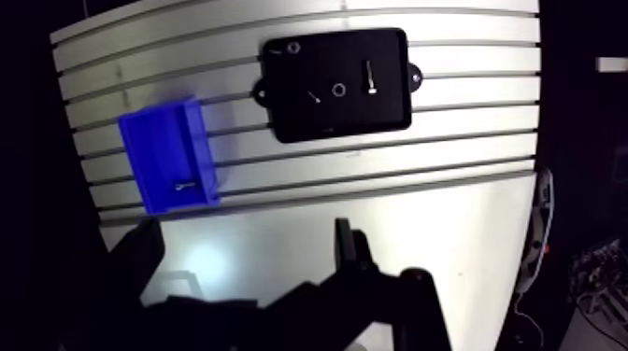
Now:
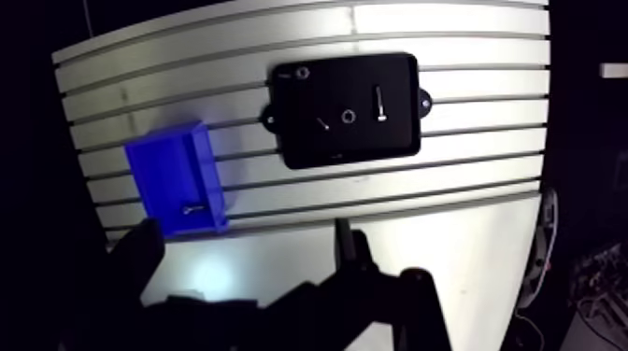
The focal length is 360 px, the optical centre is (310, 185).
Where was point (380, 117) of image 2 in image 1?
[371, 90]
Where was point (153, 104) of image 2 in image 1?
[147, 81]
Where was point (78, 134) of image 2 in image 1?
[73, 113]
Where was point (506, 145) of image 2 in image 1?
[498, 121]
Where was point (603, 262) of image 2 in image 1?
[602, 258]
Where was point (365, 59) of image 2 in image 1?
[355, 34]
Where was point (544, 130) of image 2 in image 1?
[537, 107]
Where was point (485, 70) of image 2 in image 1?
[475, 46]
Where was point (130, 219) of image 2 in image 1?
[123, 198]
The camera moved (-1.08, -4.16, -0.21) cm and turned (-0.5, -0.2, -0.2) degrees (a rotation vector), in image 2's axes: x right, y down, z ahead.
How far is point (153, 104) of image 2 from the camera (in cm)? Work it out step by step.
Same point in image 1: (147, 81)
Lens distortion: too large to triangulate
Estimated depth ≈ 48.7 cm
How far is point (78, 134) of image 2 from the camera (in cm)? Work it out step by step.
Same point in image 1: (73, 113)
Lens distortion: too large to triangulate
Estimated depth ≈ 49.2 cm
